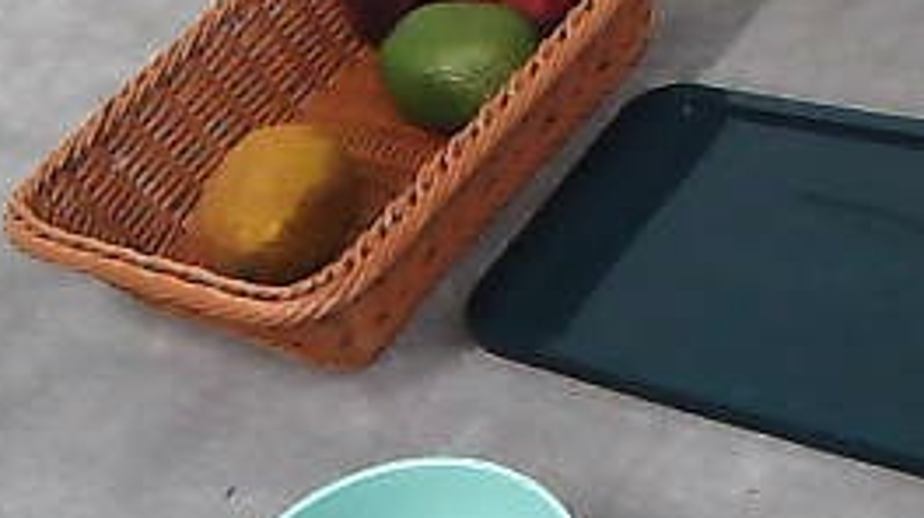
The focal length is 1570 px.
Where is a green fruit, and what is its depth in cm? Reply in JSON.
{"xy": [446, 54], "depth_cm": 65.3}
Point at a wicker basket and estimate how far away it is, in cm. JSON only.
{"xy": [278, 54], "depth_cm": 73.0}
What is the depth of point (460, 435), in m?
0.579
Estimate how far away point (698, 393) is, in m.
0.552
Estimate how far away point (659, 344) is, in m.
0.577
